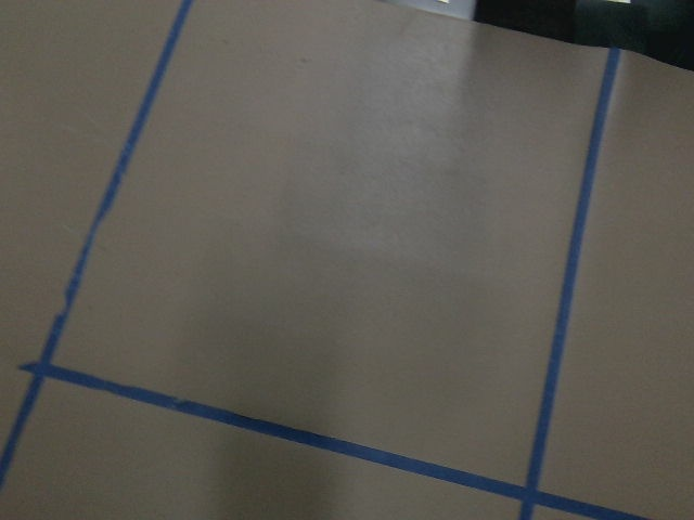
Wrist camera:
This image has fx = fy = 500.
Please tell me the depth of the spot at [370, 208] as seen from the camera. Use centimetres.

43 centimetres.

How far into the scene is the spot at [656, 348], counting from the camera, in centimetres?

41 centimetres.

Checking: how far is the spot at [648, 135] from my camera right now, in centimetres?

45 centimetres.

Tell me if the spot at [569, 241] is nearer to the camera than 20 centimetres.

No.

How far is the spot at [370, 208] to the spot at [569, 241], in centimetres?

17 centimetres.

Does the spot at [280, 335] lie beyond 69 centimetres of the camera?

No.

Give me the depth of the spot at [490, 151]. Use centimetres.

45 centimetres.

